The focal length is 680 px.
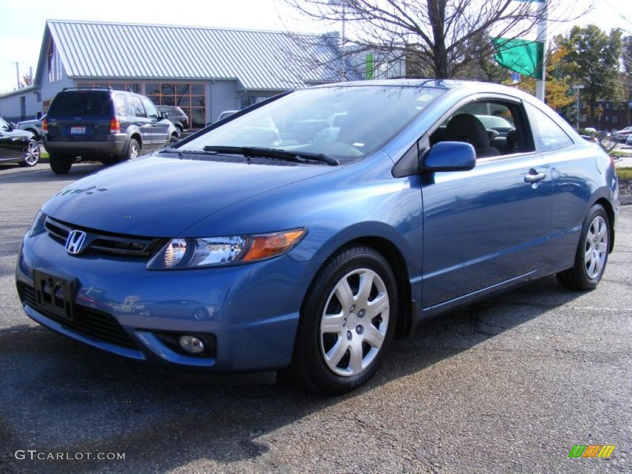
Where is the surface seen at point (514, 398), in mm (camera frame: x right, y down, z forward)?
(990, 806, 3387)

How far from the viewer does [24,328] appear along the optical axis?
13.4ft

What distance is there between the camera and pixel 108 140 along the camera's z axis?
46.0 ft

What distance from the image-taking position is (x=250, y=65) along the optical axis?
35.9 meters

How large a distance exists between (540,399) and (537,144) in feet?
6.69

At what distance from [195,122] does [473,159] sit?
3368 centimetres

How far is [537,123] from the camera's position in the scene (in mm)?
4867

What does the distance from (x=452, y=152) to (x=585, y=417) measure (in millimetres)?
1479

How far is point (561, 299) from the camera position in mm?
5215

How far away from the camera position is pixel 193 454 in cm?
272

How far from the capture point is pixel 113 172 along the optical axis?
152 inches

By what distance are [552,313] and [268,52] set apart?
3385 cm

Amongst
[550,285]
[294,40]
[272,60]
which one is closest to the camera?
[550,285]

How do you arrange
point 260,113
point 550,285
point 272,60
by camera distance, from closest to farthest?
point 260,113, point 550,285, point 272,60

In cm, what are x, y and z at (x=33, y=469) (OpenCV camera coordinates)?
(-107, 88, 256)

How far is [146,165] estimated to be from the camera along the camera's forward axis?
394 centimetres

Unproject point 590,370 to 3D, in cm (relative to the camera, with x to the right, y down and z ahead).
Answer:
(154, 75, 380)

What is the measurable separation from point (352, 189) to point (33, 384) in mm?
1830

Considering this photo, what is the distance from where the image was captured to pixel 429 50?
32.3 feet

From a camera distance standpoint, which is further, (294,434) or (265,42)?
(265,42)

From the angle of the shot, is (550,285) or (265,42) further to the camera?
(265,42)

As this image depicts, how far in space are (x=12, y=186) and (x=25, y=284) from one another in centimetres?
963

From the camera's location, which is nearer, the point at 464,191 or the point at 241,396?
the point at 241,396
